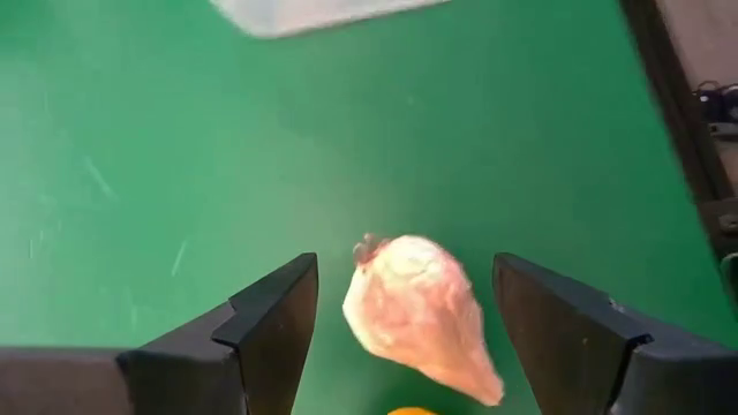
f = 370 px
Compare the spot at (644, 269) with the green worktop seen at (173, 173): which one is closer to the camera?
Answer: The spot at (644, 269)
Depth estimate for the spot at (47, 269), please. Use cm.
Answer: Roughly 16.4cm
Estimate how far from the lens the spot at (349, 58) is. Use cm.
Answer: Roughly 16.6cm
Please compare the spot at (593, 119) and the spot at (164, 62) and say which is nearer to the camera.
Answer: The spot at (593, 119)
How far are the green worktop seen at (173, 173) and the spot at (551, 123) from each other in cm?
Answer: Roughly 16.3cm
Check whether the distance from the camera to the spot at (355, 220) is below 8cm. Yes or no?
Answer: No
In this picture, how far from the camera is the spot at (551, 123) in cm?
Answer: Roughly 15.0cm
